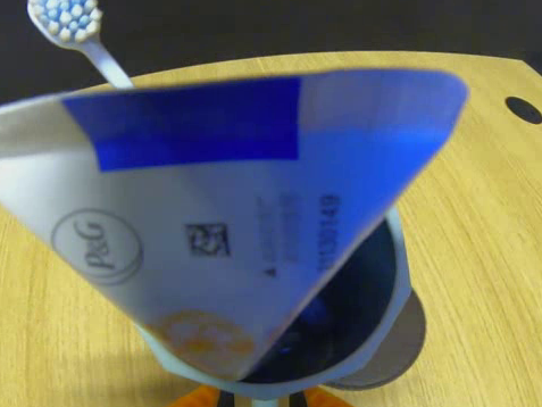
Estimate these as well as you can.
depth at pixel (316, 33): 38.4 cm
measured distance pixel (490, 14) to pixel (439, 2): 8.1 cm
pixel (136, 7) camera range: 31.6 cm
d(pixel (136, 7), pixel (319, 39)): 21.2 cm
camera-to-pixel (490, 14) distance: 33.8 cm
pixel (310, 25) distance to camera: 37.4 cm
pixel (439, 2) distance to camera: 33.1 cm
